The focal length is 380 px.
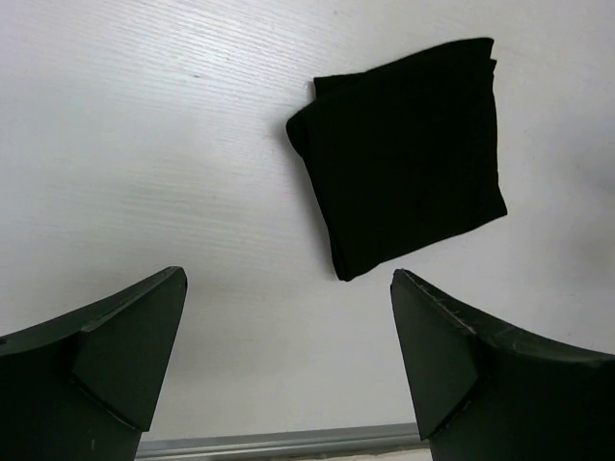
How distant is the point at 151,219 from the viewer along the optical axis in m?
0.28

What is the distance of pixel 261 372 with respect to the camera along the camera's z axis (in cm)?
33.1

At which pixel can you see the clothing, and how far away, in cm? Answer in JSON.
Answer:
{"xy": [404, 154], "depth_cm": 30.4}

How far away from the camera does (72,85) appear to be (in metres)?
0.24

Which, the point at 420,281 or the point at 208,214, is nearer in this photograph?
the point at 420,281

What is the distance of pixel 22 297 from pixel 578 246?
53.5cm

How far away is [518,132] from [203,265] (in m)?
0.32

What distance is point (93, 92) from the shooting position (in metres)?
0.25

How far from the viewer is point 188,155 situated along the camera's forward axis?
10.78 inches

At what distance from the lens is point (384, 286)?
0.35 m

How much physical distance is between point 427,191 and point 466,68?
0.10 meters

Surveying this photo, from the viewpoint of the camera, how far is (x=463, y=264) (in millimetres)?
379

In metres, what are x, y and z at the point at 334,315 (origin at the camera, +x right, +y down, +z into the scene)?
(0.024, 0.077, 0.342)

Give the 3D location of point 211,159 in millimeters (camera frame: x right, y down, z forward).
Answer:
(-71, -52, 280)

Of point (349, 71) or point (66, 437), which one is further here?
point (349, 71)

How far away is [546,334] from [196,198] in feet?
1.39

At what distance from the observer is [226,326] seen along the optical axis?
31.1cm

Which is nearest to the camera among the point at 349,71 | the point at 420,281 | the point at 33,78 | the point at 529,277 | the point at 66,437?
the point at 66,437
